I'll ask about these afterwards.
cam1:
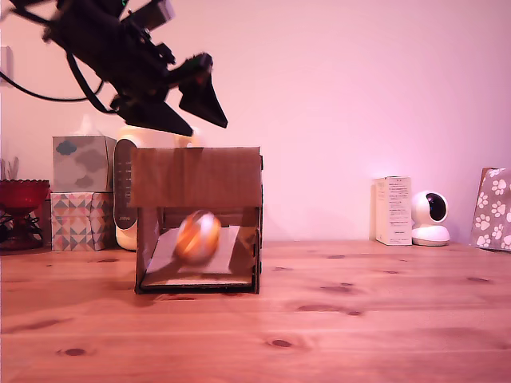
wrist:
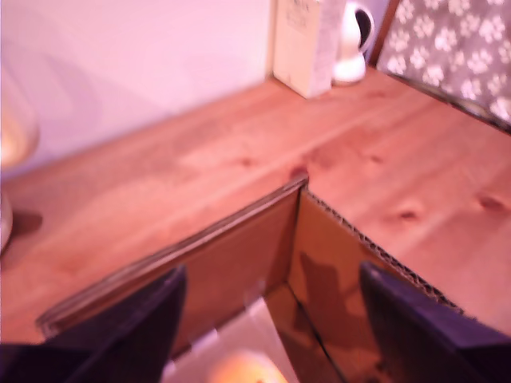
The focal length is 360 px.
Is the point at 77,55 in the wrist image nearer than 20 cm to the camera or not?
No
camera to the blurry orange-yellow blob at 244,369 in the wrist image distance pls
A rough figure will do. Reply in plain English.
The blurry orange-yellow blob at 244,369 in the wrist image lies at roughly 26 cm from the camera.
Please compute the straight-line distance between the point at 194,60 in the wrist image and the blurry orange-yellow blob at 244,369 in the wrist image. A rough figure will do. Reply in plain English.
The straight-line distance between the point at 194,60 in the wrist image and the blurry orange-yellow blob at 244,369 in the wrist image is 40 cm.
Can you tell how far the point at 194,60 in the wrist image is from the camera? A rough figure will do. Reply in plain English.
From the lens, the point at 194,60 in the wrist image is about 50 cm away.
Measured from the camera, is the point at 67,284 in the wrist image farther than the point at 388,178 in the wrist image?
No
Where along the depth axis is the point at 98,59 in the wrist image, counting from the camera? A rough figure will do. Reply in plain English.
The distance from the camera to the point at 98,59 in the wrist image comes out to 42 cm.
